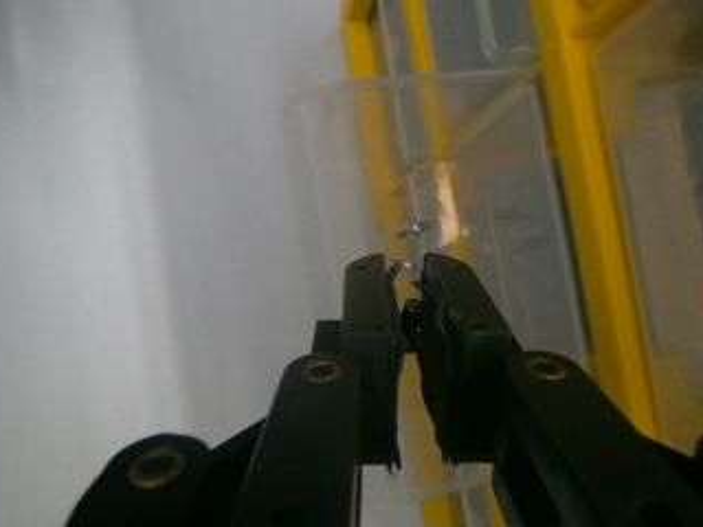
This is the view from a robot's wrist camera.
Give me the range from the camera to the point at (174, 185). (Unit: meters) That's 0.314 m.
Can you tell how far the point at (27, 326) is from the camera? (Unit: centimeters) Its depth is about 29.2 cm.
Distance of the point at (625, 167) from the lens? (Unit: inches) Approximately 5.0 in.
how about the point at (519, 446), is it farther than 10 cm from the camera no
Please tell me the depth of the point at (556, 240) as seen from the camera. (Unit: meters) The depth is 0.153 m.
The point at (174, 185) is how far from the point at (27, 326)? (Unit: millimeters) About 123 mm.
